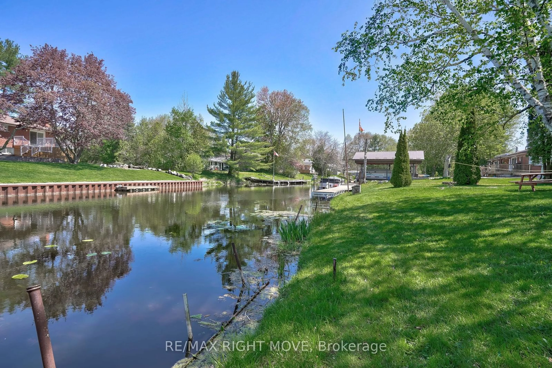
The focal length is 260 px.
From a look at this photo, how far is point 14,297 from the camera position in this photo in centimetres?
516

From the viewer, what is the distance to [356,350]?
2842mm

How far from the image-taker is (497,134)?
911cm

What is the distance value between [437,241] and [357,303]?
3307 millimetres

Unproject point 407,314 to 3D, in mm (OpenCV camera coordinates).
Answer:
(1673, 1670, 3367)

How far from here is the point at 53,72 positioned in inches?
1027

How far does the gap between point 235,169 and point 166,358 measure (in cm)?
4311

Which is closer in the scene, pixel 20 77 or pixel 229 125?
pixel 20 77

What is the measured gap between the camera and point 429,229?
6.91 m

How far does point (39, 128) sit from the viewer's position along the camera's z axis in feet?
98.4

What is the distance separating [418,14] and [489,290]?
334 inches

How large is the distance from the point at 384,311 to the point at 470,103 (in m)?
8.67

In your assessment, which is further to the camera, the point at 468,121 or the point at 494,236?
the point at 468,121

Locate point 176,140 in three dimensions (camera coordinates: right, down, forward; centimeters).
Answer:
(-1581, -694, 4169)

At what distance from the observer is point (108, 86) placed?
32406 millimetres

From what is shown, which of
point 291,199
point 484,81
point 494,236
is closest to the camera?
point 494,236

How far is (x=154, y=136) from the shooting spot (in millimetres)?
47406

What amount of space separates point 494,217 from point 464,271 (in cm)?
374

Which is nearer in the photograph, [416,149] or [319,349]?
[319,349]

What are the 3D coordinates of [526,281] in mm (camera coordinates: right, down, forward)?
(3439, 1335, 3615)

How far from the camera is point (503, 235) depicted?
5.46 metres

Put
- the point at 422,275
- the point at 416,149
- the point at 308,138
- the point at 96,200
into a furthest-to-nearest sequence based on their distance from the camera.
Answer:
the point at 308,138 > the point at 416,149 > the point at 96,200 > the point at 422,275

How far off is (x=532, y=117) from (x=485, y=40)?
975 cm
